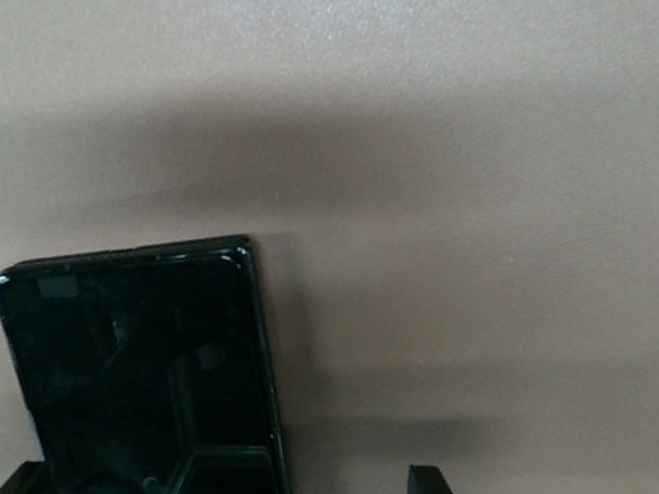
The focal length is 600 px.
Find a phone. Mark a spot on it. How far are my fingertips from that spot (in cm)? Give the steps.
Where the fingertips would meet: pixel (232, 478), depth ≈ 16.4 cm
Phone: pixel (139, 346), depth ≈ 15.5 cm
Ahead = object depth - fingertip depth = 15.5 - 16.4 = -0.9 cm
Right of the fingertips ≈ -2.4 cm
Down from the fingertips ≈ -3.8 cm
Distance = √(ahead² + right² + down²) = √((-0.9)² + (-2.4)² + (-3.8)²) = 4.6 cm
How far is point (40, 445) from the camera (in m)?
0.169
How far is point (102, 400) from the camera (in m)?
0.161
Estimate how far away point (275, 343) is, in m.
0.164
